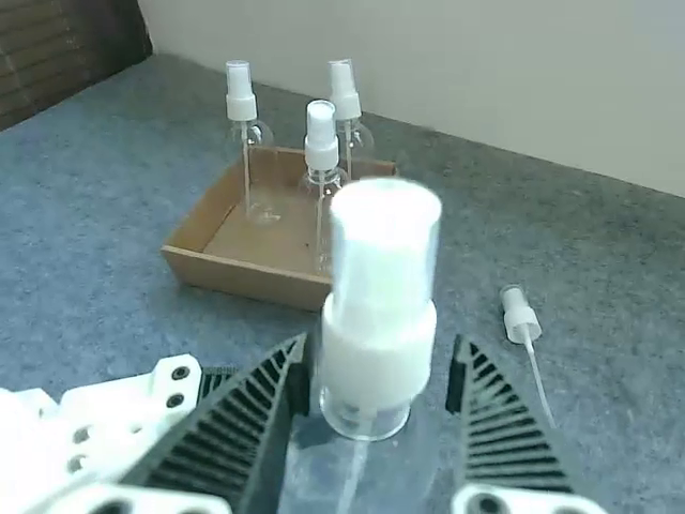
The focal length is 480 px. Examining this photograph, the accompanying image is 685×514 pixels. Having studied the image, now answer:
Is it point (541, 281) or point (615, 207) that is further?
point (615, 207)

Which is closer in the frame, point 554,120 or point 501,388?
point 501,388

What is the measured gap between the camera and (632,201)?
431 mm

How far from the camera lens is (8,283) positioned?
1.341 ft

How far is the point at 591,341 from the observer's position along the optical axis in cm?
34.1

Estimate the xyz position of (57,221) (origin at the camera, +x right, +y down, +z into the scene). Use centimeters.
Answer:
(-28.2, -3.5, 46.0)

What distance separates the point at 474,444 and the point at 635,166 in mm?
443

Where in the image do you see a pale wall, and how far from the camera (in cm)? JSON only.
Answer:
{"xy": [482, 76], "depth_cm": 46.9}

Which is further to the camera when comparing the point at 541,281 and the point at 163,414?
the point at 541,281

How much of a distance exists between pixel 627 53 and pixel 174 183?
424 mm

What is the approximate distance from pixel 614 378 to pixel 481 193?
0.200 m

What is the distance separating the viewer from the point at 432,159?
49.3 centimetres

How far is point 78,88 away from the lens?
2.161ft

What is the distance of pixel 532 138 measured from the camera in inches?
19.04

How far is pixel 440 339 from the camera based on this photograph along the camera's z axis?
1.142ft

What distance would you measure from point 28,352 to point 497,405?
381 millimetres

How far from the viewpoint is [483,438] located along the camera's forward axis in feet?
0.296

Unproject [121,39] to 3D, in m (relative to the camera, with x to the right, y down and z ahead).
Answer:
(-0.327, -0.307, 0.679)
